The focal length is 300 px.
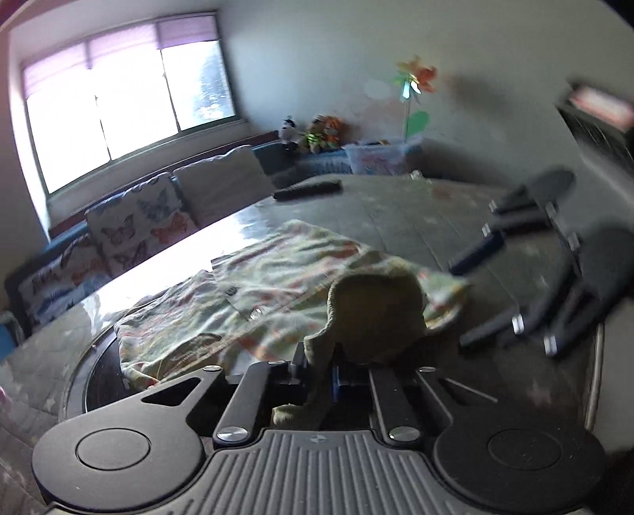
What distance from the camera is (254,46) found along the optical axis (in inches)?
77.04

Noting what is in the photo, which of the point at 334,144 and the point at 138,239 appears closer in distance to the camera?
the point at 138,239

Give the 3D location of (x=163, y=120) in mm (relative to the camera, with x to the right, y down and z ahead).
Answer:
(-1441, -1448, 2140)

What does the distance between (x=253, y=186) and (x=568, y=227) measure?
1.919 meters

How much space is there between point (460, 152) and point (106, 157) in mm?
2695

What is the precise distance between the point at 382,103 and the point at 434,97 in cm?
36.8

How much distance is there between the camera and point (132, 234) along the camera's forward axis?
141.9 centimetres

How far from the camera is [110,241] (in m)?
1.354

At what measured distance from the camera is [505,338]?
0.148 metres

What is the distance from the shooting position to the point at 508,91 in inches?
39.98

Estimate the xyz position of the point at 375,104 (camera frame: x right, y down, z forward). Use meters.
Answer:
(0.354, -1.108, 1.625)

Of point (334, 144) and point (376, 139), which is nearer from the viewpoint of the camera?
point (376, 139)

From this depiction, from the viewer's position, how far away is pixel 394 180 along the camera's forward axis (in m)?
0.625

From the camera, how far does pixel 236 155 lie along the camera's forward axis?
71.17 inches

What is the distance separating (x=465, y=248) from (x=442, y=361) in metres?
0.179

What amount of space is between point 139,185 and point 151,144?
3.420ft

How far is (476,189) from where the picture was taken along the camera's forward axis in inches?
19.29

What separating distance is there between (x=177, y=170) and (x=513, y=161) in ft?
6.396

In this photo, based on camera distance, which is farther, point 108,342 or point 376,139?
point 376,139

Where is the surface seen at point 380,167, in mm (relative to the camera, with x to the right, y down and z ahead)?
(345, -628, 1563)

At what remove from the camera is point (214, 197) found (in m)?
1.731

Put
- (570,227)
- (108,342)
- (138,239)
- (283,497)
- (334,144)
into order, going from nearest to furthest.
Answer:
(283,497) < (570,227) < (108,342) < (138,239) < (334,144)

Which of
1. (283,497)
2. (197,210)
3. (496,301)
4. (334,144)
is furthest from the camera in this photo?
(334,144)
